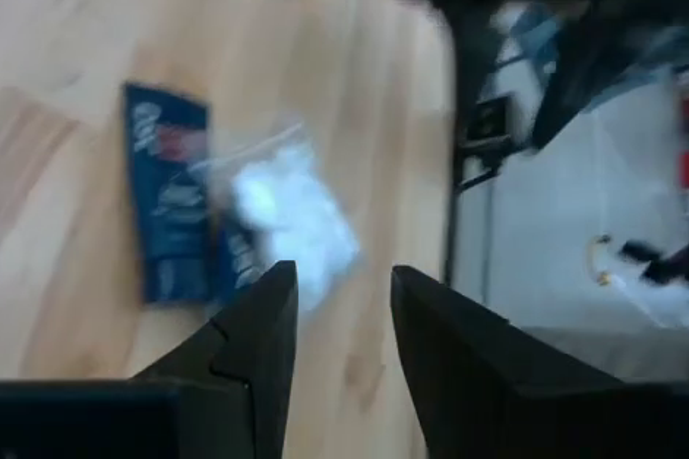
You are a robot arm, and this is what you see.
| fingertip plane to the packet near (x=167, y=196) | 0.096 metres |
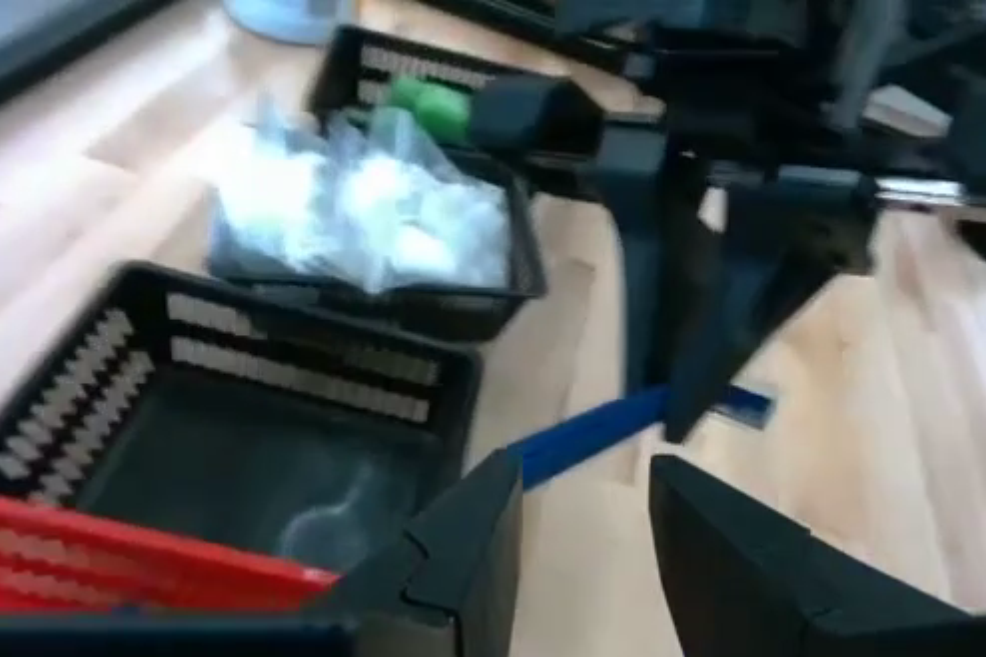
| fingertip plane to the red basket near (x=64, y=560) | 0.072 metres |
